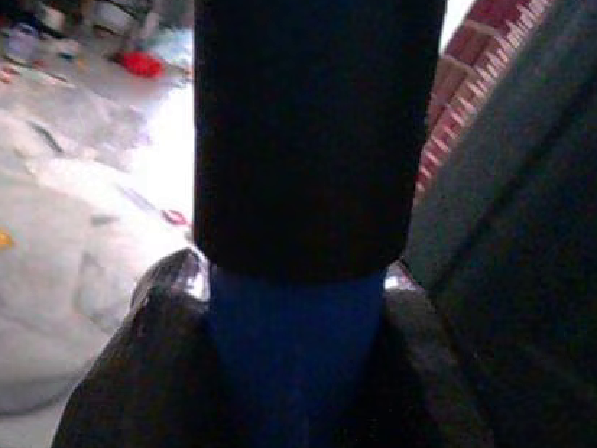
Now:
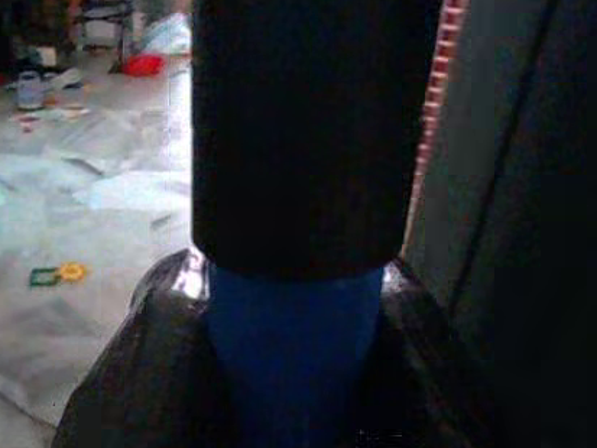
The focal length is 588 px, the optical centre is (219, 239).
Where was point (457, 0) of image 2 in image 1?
[449, 134]
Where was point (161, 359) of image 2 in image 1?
on the gripper
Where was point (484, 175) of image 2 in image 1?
hidden
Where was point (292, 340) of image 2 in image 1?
on the gripper
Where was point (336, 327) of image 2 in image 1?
on the gripper
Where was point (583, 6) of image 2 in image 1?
[551, 184]
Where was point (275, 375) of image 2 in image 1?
on the gripper
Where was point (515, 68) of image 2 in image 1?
[476, 214]
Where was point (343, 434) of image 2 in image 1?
on the gripper
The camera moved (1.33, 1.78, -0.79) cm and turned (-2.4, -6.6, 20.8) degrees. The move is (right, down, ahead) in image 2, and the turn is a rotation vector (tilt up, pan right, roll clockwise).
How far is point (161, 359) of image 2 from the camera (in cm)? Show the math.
In image 1: it moves with the camera, so can't triangulate
Depth by eye ~ 6.4 cm
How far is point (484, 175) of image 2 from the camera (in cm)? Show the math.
In image 1: hidden, so can't triangulate
Depth by eye ~ 82.7 cm
